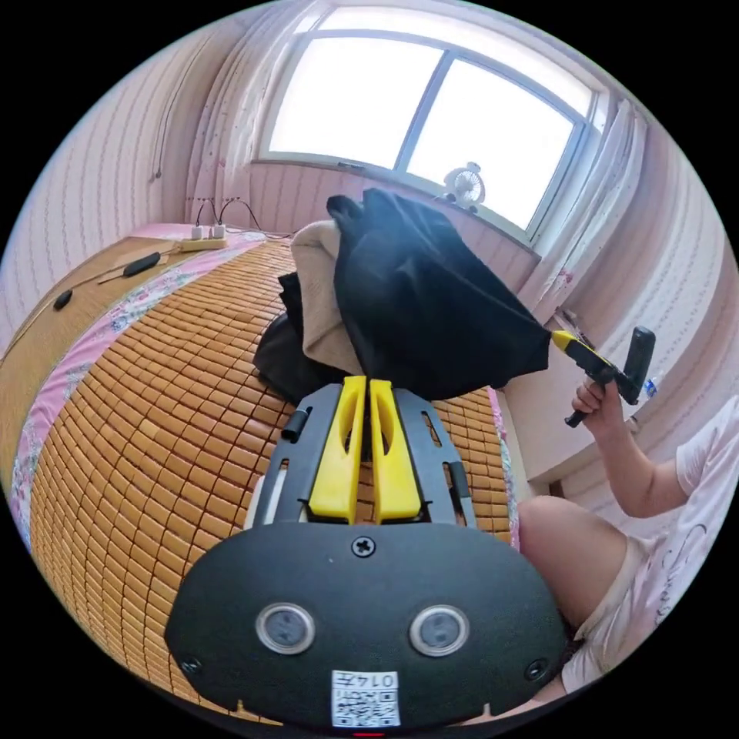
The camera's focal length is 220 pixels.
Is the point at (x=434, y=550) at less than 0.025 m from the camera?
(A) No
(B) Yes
(A) No
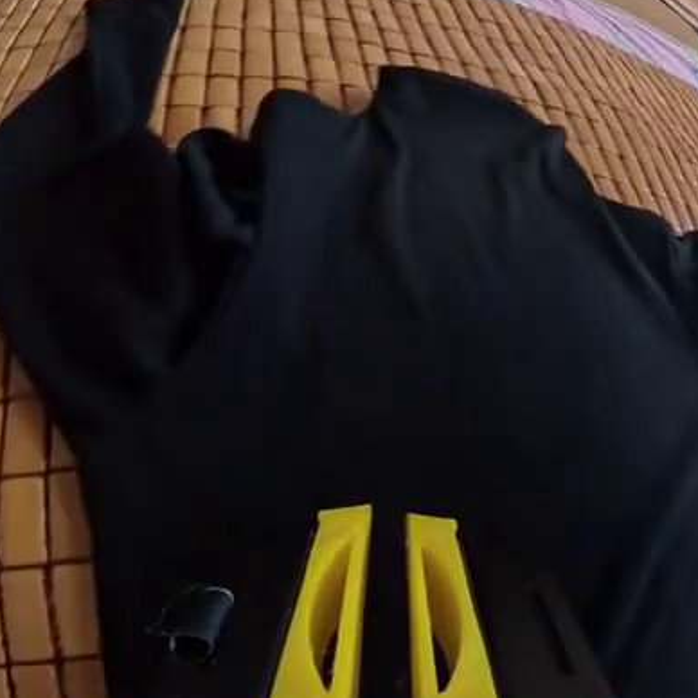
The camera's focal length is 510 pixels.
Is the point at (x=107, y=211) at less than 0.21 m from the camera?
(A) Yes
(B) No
(B) No
